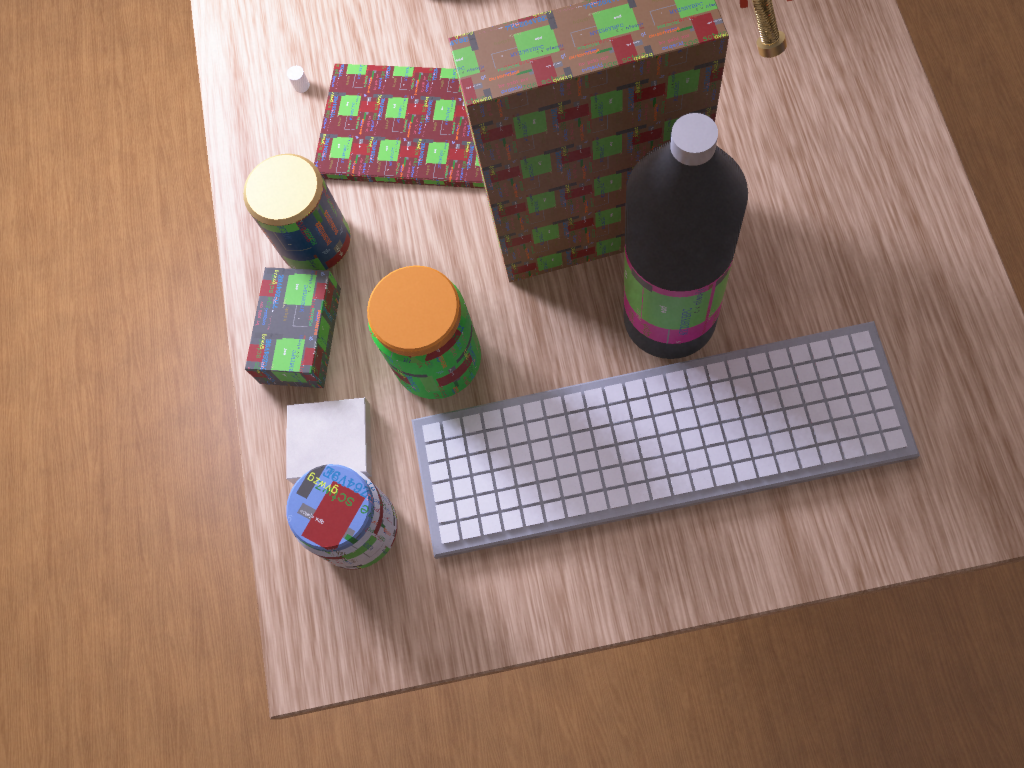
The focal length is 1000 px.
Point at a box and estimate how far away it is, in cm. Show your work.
Pixel: (328, 436)
Endpoints: (287, 444), (370, 436)
Apparent span = √((370 - 287)² + (444 - 436)²) = 83 px
Real span ≈ 7.8 cm
Depth = focal length · real span / apparent span = 1000 · 7.8 / 83 = 94.0 cm
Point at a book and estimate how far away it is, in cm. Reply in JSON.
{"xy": [397, 128], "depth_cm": 102.8}
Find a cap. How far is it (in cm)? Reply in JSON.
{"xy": [298, 79], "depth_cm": 104.7}
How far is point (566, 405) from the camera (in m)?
0.91
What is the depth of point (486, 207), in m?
1.00
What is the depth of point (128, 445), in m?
1.75
